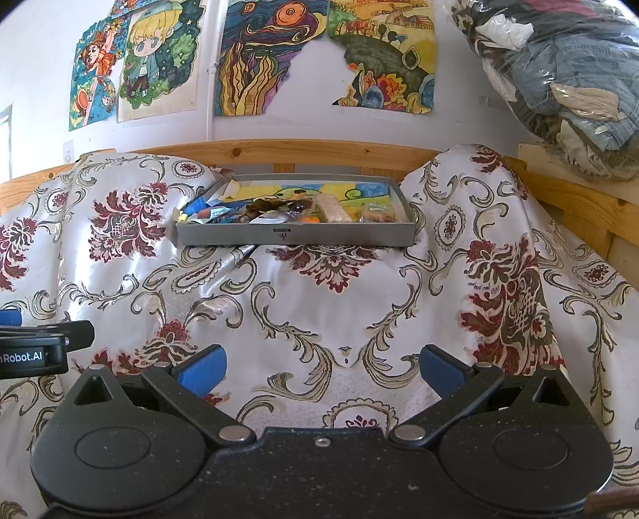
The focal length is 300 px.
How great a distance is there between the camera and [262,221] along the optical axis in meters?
0.399

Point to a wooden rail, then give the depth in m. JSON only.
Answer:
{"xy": [300, 150], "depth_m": 0.603}

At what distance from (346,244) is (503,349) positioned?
0.820 feet

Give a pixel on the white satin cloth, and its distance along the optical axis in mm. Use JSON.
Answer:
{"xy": [320, 304], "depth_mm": 348}

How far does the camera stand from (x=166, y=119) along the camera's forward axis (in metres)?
0.628

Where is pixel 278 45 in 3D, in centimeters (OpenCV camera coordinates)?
(-10.7, -55.0, 55.3)

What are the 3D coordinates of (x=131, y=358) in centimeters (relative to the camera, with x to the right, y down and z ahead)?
(-20.8, 9.1, 26.7)

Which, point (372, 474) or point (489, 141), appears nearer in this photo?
point (372, 474)

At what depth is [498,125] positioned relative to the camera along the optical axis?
602 mm

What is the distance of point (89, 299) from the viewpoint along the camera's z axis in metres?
0.303

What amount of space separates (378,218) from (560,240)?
283 millimetres

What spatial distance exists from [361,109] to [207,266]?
50.5 cm

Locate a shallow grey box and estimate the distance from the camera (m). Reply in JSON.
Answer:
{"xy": [296, 236], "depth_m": 0.407}

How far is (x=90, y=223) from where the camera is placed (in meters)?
0.363

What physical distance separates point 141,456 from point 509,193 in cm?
43.3

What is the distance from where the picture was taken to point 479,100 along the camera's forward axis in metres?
0.583

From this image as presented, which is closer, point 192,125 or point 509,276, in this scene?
point 509,276

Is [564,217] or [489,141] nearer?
[564,217]

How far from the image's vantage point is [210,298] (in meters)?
0.332

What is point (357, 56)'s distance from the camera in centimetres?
56.2
